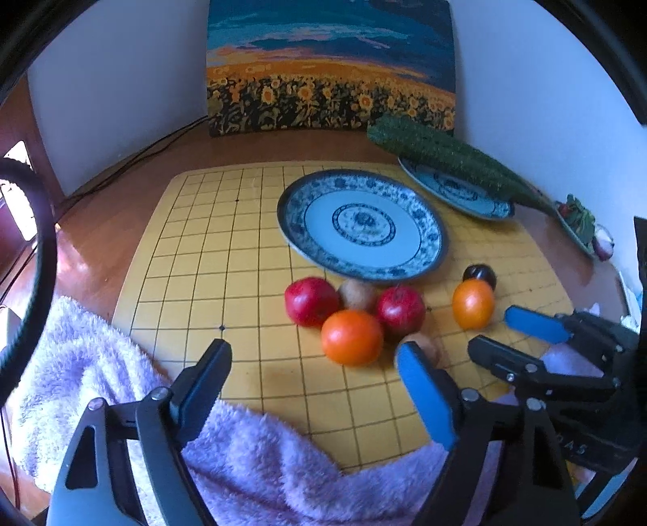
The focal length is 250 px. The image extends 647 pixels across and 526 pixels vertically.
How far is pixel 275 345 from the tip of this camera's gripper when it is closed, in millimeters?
28

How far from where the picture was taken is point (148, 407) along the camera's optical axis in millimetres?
56

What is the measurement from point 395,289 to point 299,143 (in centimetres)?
29.0

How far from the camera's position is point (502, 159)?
1.360ft

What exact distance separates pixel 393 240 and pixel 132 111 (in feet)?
1.658

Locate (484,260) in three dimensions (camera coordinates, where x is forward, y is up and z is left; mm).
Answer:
(203, 14, -167)

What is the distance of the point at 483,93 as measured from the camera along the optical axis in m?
0.352

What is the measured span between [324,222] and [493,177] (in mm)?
233

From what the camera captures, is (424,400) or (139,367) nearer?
(424,400)

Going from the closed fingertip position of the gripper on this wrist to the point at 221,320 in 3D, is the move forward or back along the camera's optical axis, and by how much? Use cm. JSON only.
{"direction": "forward", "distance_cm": 2.1}

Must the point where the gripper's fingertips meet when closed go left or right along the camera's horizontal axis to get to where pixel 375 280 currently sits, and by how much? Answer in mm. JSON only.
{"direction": "right", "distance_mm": 41}

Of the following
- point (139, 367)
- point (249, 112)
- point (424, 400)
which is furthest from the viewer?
point (249, 112)

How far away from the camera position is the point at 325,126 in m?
0.383

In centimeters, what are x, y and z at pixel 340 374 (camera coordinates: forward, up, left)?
(13.5, -5.8, -1.5)

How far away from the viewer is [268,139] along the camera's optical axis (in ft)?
1.129

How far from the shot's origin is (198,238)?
0.644 ft

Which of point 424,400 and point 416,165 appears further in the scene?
point 416,165

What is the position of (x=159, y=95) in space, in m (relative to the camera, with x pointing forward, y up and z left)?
(0.307, 0.341, 0.296)

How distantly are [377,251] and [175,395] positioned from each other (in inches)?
6.67

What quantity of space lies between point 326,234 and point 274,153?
0.601 feet

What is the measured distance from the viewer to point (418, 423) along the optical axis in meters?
0.116

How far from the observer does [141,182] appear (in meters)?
0.265

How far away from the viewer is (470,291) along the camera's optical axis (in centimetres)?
14.5

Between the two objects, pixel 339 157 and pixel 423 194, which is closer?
pixel 423 194

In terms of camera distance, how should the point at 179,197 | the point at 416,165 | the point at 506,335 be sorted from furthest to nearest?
the point at 416,165, the point at 179,197, the point at 506,335

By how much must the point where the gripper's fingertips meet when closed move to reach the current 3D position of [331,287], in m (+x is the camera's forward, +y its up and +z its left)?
(0.012, 0.027, -0.010)

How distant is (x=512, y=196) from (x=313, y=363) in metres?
0.319
